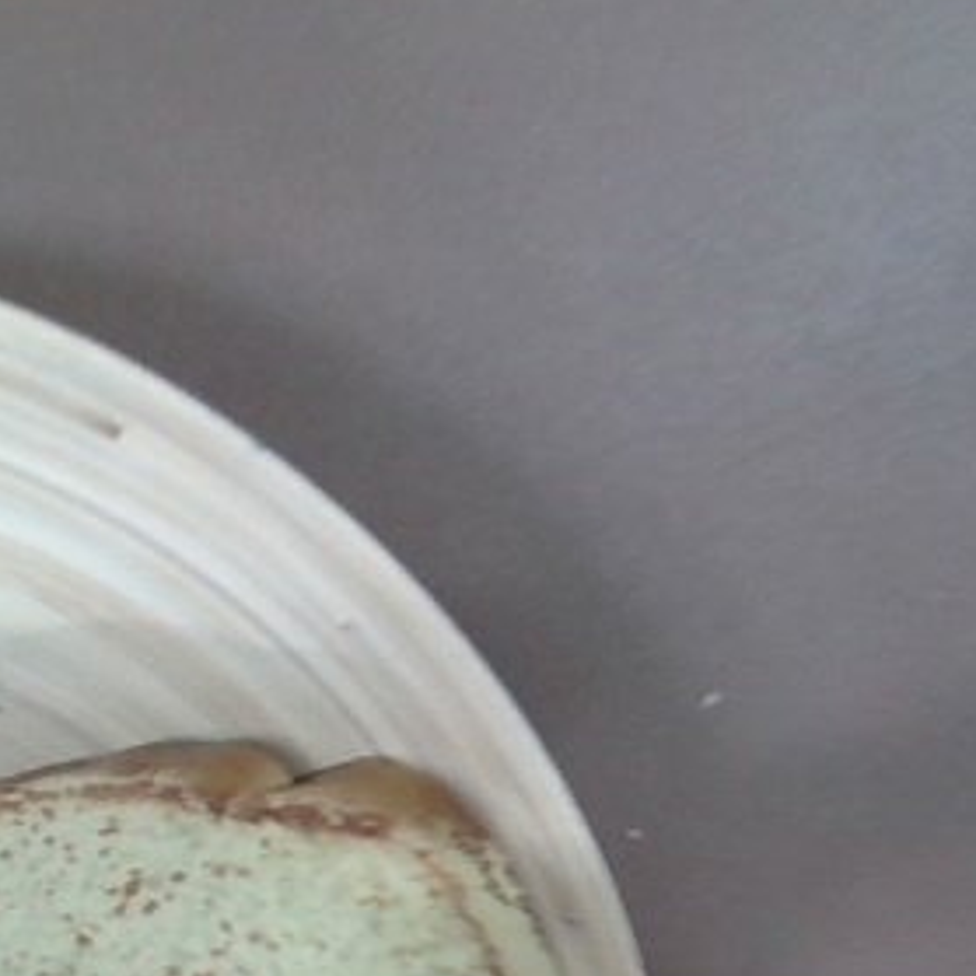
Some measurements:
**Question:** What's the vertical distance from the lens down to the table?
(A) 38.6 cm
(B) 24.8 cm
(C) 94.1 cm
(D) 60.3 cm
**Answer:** B

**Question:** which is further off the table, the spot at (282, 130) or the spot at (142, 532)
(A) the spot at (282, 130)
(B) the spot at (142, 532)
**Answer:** B

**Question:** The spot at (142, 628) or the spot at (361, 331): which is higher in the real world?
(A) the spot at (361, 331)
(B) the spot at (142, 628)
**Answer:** B

